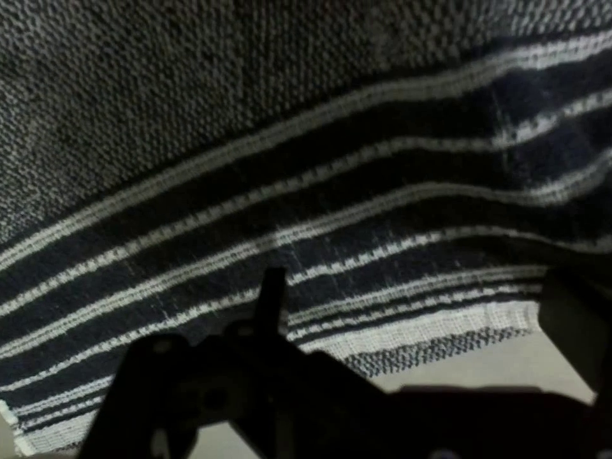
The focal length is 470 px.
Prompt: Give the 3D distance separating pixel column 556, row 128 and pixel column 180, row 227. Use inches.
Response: 5.7 inches

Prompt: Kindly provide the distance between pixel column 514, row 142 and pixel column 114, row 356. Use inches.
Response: 8.5 inches

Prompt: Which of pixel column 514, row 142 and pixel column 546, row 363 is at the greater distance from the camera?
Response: Pixel column 546, row 363

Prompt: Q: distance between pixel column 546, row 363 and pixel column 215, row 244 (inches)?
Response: 6.4 inches

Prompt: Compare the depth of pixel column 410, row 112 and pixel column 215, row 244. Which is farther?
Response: Pixel column 215, row 244

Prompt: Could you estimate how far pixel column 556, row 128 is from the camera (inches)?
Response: 5.4 inches

